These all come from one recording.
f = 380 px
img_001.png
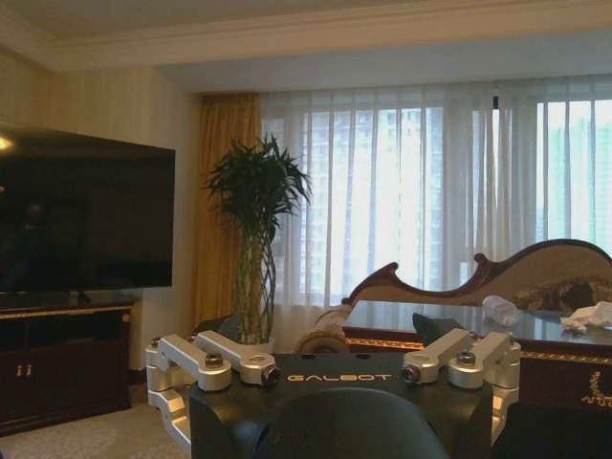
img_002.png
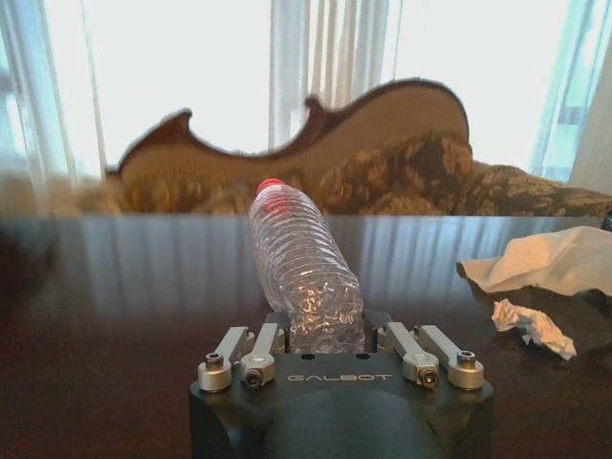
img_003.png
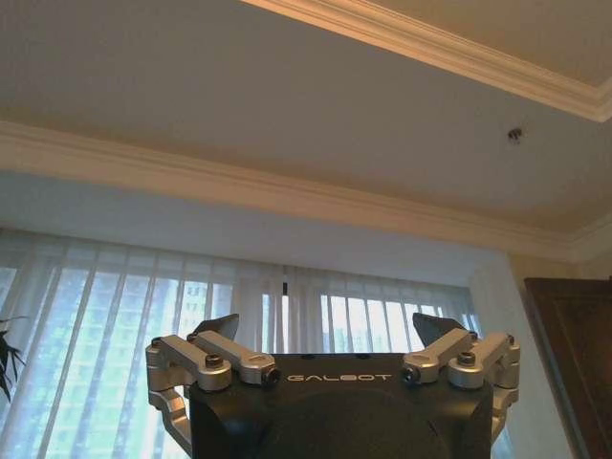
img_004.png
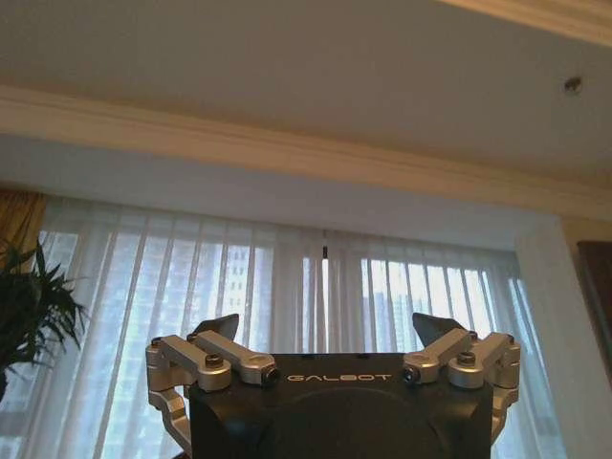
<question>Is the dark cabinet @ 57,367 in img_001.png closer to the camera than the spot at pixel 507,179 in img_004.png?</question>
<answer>yep</answer>
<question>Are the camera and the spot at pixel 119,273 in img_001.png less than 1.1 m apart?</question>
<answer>nope</answer>
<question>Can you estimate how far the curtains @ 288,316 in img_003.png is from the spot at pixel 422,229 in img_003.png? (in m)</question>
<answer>1.17 m</answer>
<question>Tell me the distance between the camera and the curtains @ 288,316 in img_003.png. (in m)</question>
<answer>2.82 m</answer>
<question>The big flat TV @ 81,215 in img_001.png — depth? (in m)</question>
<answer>2.18 m</answer>
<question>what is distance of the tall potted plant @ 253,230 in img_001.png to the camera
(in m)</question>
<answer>2.56 m</answer>
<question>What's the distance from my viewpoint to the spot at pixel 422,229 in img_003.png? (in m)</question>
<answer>2.38 m</answer>
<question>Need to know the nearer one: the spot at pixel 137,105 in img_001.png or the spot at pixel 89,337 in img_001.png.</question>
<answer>the spot at pixel 89,337 in img_001.png</answer>
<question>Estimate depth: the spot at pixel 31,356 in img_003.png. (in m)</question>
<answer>2.12 m</answer>
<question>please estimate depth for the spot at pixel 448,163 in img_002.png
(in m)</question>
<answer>1.56 m</answer>
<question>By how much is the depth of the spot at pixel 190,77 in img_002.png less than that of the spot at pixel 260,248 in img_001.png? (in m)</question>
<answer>0.51 m</answer>
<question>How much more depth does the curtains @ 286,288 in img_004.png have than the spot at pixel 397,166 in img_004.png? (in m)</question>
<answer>0.51 m</answer>
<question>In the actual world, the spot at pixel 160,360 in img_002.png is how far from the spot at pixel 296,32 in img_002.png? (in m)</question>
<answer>2.23 m</answer>
